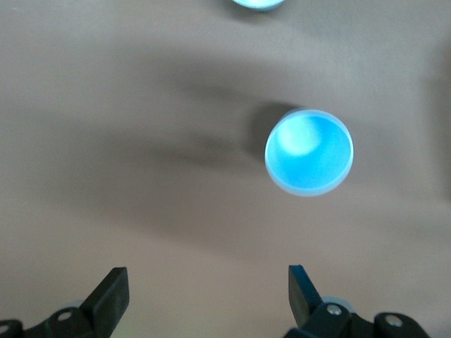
What would it take, sideways and vertically, for the arm to point at the empty blue cup at (309, 151) in mm?
Right 109 millimeters and up 64 millimeters

How far past the fingertips, in the pointing direction, is the empty blue cup at (309, 151) in mm?
Roughly 164 millimeters

